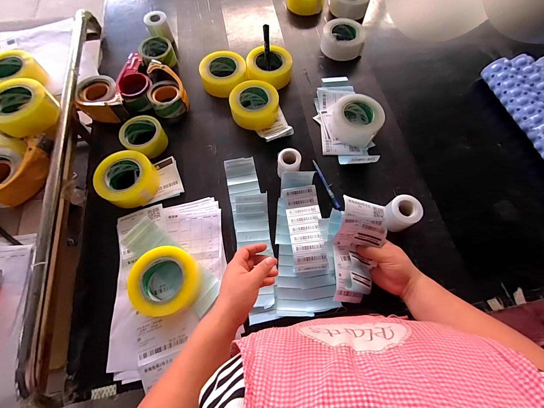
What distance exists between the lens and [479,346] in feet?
0.823

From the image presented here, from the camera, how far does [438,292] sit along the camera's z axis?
417 mm

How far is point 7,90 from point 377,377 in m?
0.835

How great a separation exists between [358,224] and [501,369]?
0.271 m

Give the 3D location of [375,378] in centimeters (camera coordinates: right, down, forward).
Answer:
(9.1, 15.5, 22.2)

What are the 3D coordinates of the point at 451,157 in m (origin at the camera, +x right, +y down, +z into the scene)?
(0.451, -0.117, 0.629)

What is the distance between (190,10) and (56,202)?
2.377ft

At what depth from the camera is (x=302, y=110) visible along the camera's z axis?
67.0 cm

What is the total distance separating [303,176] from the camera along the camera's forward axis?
563 mm

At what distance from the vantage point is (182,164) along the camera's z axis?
607mm

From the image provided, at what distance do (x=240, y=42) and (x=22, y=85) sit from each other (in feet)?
1.822

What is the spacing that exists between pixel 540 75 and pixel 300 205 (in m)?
0.714

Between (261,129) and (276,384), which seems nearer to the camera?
(276,384)

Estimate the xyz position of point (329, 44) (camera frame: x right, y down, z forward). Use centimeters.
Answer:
(16.5, -45.4, 71.6)

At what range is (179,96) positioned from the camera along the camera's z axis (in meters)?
0.629

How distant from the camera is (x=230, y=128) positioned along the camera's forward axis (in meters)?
0.650

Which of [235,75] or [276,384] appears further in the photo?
[235,75]

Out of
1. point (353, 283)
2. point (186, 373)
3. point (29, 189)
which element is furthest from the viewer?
point (29, 189)

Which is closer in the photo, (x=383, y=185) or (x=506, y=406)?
(x=506, y=406)

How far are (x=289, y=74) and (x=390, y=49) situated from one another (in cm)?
32.2

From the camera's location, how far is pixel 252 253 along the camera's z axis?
1.494ft

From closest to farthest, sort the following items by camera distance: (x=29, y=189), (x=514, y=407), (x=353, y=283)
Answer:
1. (x=514, y=407)
2. (x=353, y=283)
3. (x=29, y=189)

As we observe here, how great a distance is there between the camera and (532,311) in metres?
0.607
